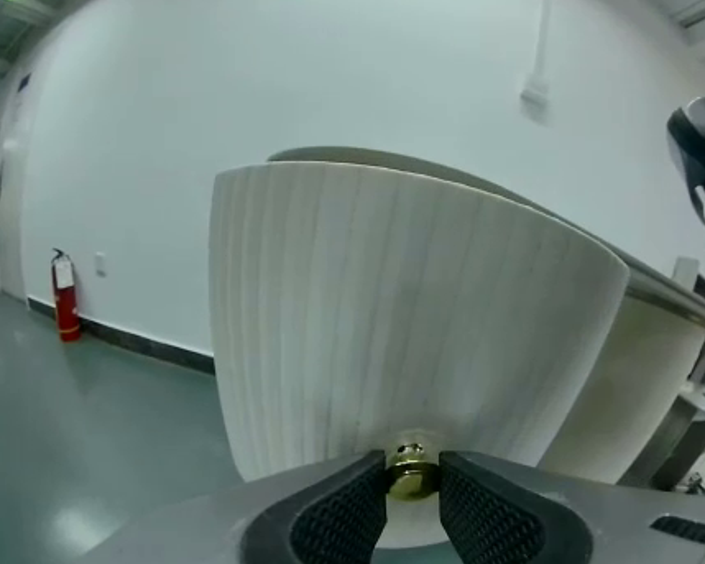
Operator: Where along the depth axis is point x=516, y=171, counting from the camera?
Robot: About 0.717 meters.
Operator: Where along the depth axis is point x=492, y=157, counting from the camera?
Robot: About 0.724 meters.
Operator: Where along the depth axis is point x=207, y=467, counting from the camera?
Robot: About 0.623 meters.
